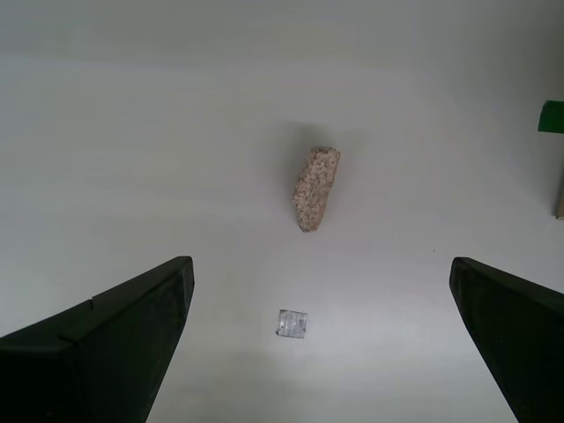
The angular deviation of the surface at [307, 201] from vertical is 51°.
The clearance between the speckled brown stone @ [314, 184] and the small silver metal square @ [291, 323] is 77 mm.
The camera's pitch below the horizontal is 82°.
